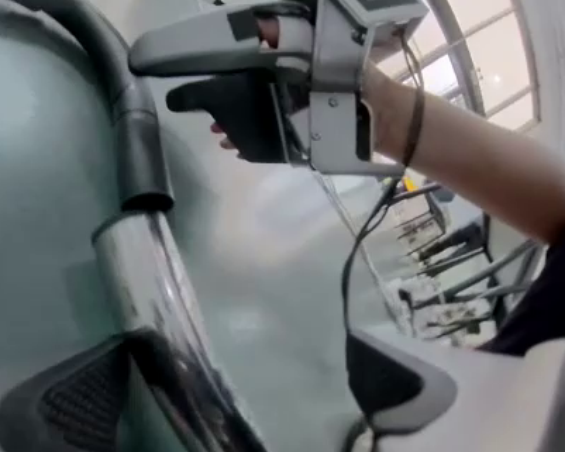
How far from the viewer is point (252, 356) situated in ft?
0.48

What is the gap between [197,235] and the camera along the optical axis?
148mm

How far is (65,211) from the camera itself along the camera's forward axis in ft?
0.24

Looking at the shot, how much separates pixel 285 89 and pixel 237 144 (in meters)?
0.06

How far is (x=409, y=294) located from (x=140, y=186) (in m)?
0.69

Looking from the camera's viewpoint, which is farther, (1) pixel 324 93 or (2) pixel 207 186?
(2) pixel 207 186

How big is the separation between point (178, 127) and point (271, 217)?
141mm

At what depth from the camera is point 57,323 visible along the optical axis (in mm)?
55

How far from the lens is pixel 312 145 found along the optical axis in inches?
5.59

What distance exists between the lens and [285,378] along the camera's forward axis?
0.532 feet

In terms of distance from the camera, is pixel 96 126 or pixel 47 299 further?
pixel 96 126

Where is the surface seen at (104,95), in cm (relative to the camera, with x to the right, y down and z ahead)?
(-14.0, -11.2, 11.9)

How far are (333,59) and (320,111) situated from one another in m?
0.04

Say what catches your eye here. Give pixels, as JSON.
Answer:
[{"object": "wand", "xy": [151, 279]}]

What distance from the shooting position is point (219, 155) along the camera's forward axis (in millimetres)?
214

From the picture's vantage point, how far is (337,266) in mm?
356

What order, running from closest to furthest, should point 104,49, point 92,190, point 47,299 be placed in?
point 47,299
point 92,190
point 104,49

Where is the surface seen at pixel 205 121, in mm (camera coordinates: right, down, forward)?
(-87, -124, 222)
